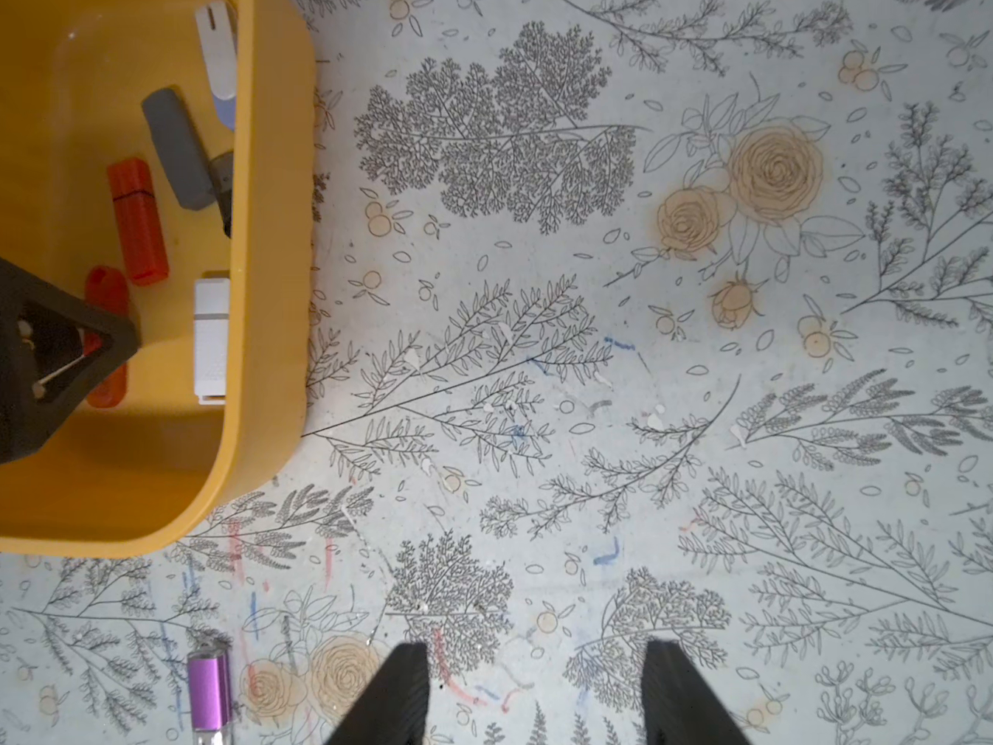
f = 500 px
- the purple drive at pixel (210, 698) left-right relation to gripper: left
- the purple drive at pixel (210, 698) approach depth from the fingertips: 3.3 in
